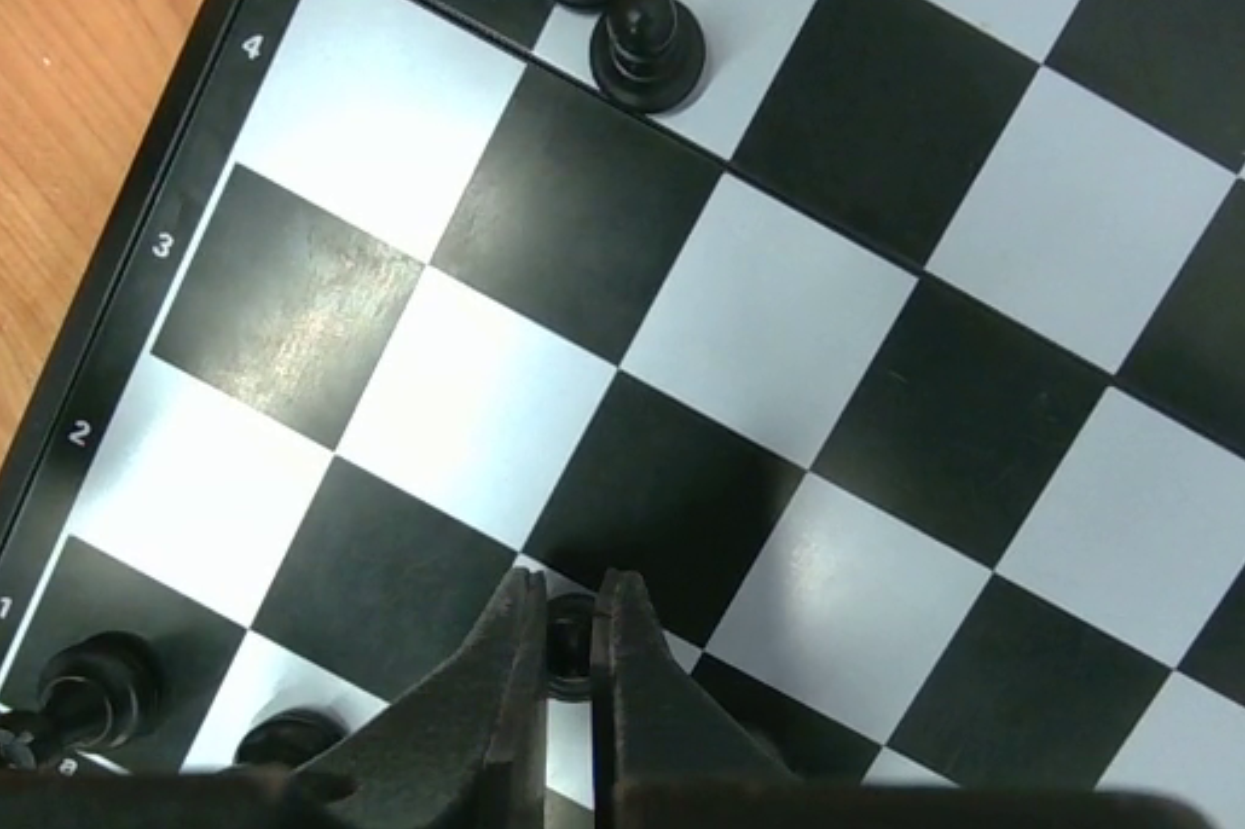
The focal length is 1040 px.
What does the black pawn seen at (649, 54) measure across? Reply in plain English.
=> The real width of the black pawn seen at (649, 54) is roughly 1.6 centimetres.
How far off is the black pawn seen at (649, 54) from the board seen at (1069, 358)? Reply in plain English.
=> The 3D distance between the board seen at (1069, 358) and the black pawn seen at (649, 54) comes to 7.3 centimetres.
